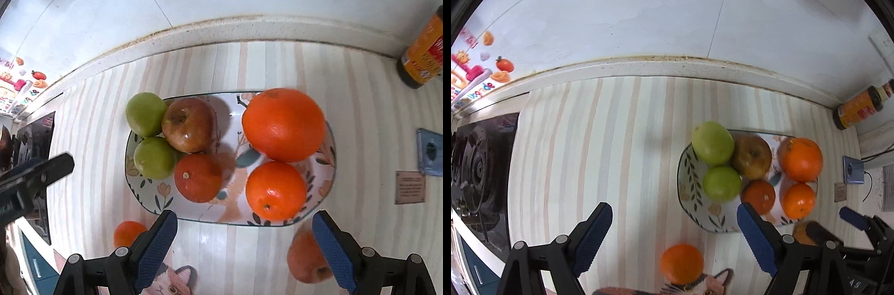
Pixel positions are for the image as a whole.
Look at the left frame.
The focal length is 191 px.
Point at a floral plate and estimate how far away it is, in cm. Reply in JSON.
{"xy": [330, 148], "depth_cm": 19.9}
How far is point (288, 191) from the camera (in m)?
0.17
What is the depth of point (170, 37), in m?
0.24
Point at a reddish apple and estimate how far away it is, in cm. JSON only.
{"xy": [306, 262], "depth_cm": 16.0}
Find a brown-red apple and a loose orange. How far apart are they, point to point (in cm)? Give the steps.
Brown-red apple: pixel (188, 124), depth ≈ 18.6 cm
Loose orange: pixel (127, 233), depth ≈ 20.3 cm
Difference in the image plane ≈ 16.5 cm
Depth difference = 20.3 - 18.6 = 1.7 cm
Straight-line distance = √(difference in the image plane² + depth difference²) = √(16.5² + 1.7²) = 16.6 cm
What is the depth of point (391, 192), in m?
0.20
